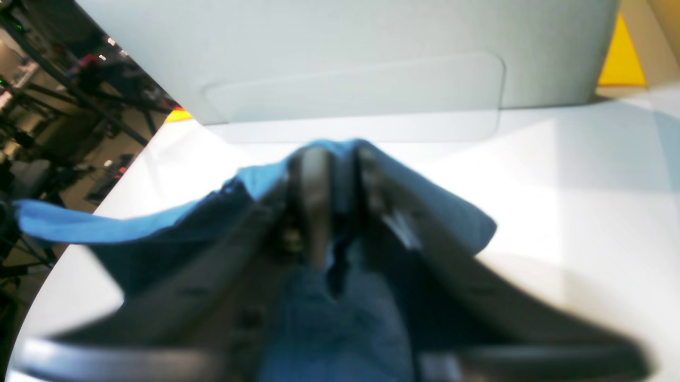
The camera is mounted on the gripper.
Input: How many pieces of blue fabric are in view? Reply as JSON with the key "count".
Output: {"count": 1}
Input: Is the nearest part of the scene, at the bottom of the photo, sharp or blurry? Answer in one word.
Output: Blurry
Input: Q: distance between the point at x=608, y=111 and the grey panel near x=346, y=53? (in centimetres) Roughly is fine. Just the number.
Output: 36
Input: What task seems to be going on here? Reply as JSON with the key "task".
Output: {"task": "handling a cloth on a white surface"}
